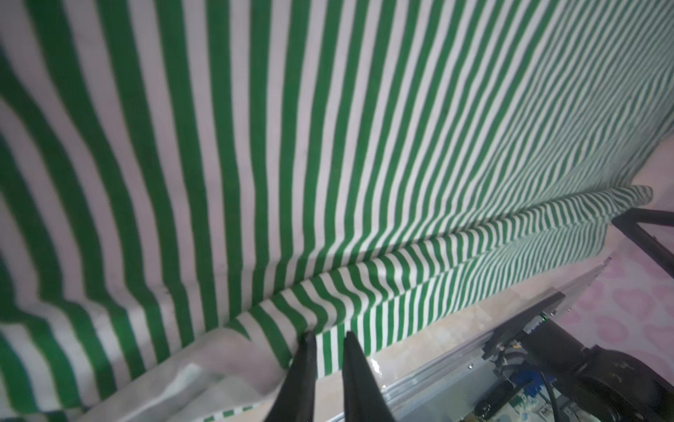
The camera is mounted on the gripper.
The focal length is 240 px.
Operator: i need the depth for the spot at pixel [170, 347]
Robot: It's roughly 9.3 centimeters from the lens.
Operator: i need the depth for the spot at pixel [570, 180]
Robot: It's roughly 18.3 centimeters from the lens.
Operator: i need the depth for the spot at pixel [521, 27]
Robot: It's roughly 9.2 centimeters from the lens.
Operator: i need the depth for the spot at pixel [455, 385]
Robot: It's roughly 38.9 centimeters from the lens.
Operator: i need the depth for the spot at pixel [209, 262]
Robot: It's roughly 8.5 centimeters from the lens.
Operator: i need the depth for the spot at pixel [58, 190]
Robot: It's roughly 5.7 centimeters from the lens.
